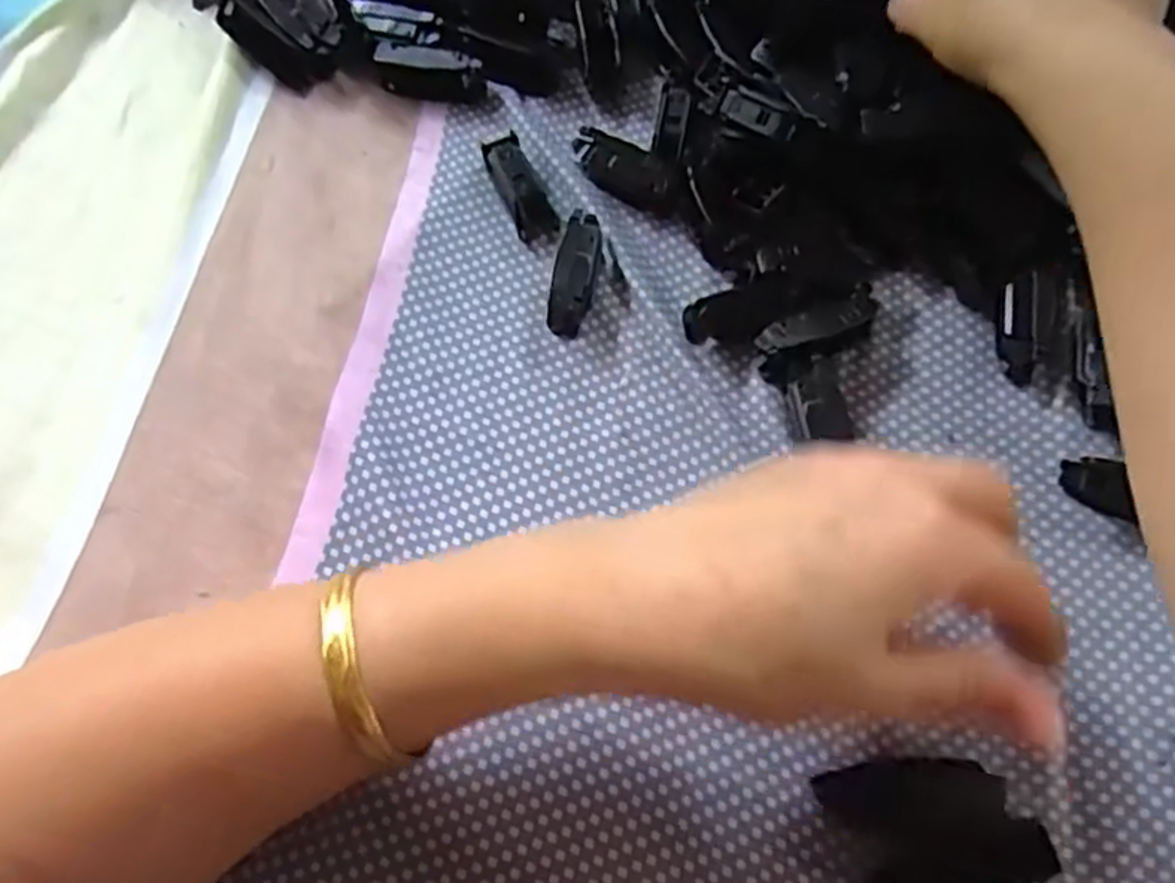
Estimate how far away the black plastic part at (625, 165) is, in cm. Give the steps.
Edge pixels: (572, 144), (677, 197)
Actual span ~ 4.9 cm
Apparent span = sqrt((677 - 572)**2 + (197 - 144)**2) = 118 px
Focal length ~ 850 px
Distance = focal length * actual span / apparent span = 850 * 4.9 / 118 = 35.3 cm
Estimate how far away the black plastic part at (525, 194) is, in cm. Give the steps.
Edge pixels: (498, 138), (548, 240)
Actual span ~ 4.7 cm
Apparent span = sqrt((548 - 498)**2 + (240 - 138)**2) = 114 px
Distance = focal length * actual span / apparent span = 850 * 4.7 / 114 = 35.0 cm
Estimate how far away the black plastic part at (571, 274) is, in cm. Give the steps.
Edge pixels: (588, 213), (561, 337)
Actual span ~ 5.0 cm
Apparent span = sqrt((588 - 561)**2 + (337 - 213)**2) = 127 px
Distance = focal length * actual span / apparent span = 850 * 5.0 / 127 = 33.5 cm
